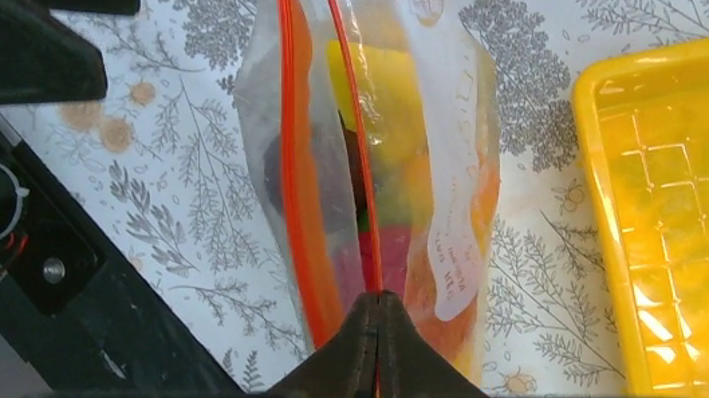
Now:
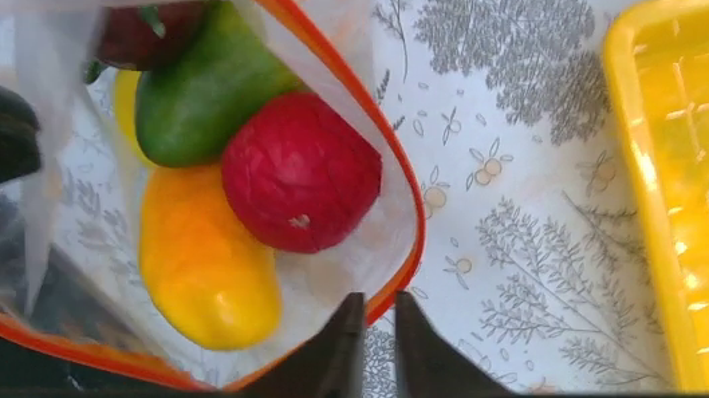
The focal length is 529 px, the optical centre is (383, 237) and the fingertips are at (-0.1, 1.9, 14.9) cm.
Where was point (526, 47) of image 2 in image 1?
[515, 94]
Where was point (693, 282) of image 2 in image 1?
[642, 290]
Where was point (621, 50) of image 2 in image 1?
[585, 98]
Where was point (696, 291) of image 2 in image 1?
[645, 298]
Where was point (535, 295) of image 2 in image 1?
[514, 295]
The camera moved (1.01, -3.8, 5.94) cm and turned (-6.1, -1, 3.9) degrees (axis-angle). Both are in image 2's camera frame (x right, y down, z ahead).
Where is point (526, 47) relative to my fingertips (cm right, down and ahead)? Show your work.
Same point in image 1: (515, 94)
Lens distortion: small
Without the rotation = (515, 94) rotated by (6.1, 1, -3.9) degrees = (517, 21)
Disparity in y = 21 - 47 = -26 px
Pixels from centre = 21 - 237 = -216 px
Depth = (focal length * move down - pixels from centre * move ahead) / disparity = (529 * (-3.8) - (-216) * 5.94) / (-26) = (-2010.2 - (-1283.04)) / (-26) = -727.16 / (-26) = 28.0 cm
Right of the camera = (x - centre x) * depth / focal length = (526 - 383) * 28.0 / 529 = 7.6 cm
Down from the camera = (y - centre y) * depth / focal length = (47 - 237) * 28.0 / 529 = -10.1 cm
Offset = (right, down, depth) - fingertips = (7.6, -10.1, 28.0) - (-0.1, 1.9, 14.9) = (7.7, -12.0, 13.1) cm
Between the fingers? no
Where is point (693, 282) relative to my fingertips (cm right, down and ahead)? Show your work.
Same point in image 1: (642, 290)
Lens distortion: small
Without the rotation = (642, 290) rotated by (6.1, 1, -3.9) degrees = (654, 216)
Disparity in y = 216 - 282 = -66 px
Pixels from centre = 216 - 237 = -21 px
Depth = (focal length * move down - pixels from centre * move ahead) / disparity = (529 * (-3.8) - (-21) * 5.94) / (-66) = (-2010.2 - (-124.74)) / (-66) = -1885.46 / (-66) = 28.6 cm
Right of the camera ~ 17.0 cm
Down from the camera ~ 2.4 cm
Offset = (right, down, depth) - fingertips = (17.0, 2.4, 28.6) - (-0.1, 1.9, 14.9) = (17.1, 0.5, 13.7) cm
Between the fingers? no
